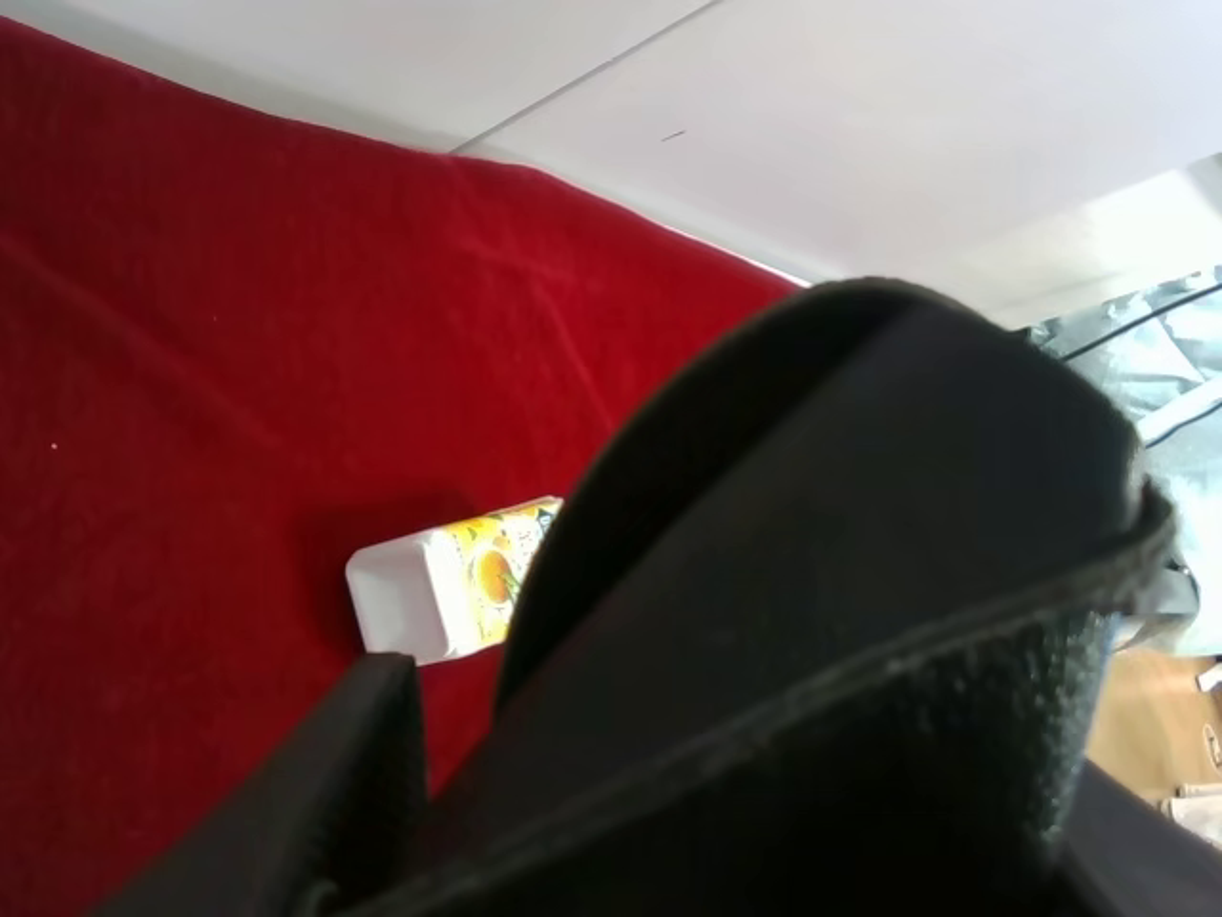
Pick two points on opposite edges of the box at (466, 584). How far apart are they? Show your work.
Physical size ≈ 4.2 cm
Edge pixels: (449, 523), (484, 648)
Size in pixels = sqrt((484 - 449)^2 + (648 - 523)^2) = 130 px
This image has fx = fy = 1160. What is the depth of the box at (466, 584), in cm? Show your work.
Distance from the camera = focal length * physical size / size in pixels = 1160 * 4.2 / 130 = 37.5 cm
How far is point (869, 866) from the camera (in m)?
0.073
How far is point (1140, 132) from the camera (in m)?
0.729
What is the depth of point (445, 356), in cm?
46.3
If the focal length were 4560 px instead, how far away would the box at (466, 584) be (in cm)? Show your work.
Distance from the camera = focal length * physical size / size in pixels = 4560 * 4.2 / 130 = 147.3 cm
